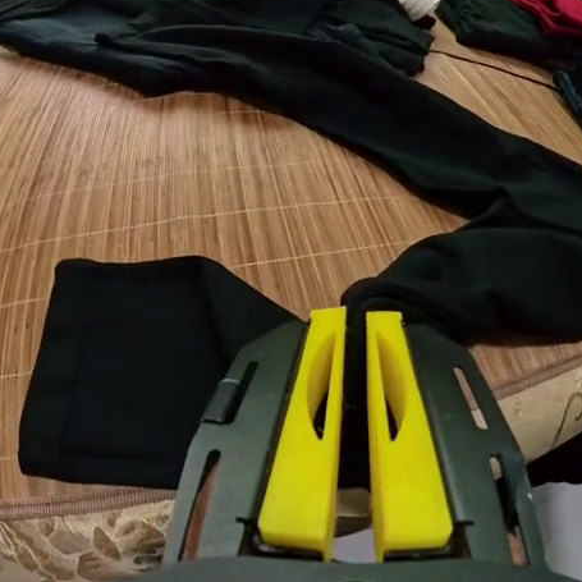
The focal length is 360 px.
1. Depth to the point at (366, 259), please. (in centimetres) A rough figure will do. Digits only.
42
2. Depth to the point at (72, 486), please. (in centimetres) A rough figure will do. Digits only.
26
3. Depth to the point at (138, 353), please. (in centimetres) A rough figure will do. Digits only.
32
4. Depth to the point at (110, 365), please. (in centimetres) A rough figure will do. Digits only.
31
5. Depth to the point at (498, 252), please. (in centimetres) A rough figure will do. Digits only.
39
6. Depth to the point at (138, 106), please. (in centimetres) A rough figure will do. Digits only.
53
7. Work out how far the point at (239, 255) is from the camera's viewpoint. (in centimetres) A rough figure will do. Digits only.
40
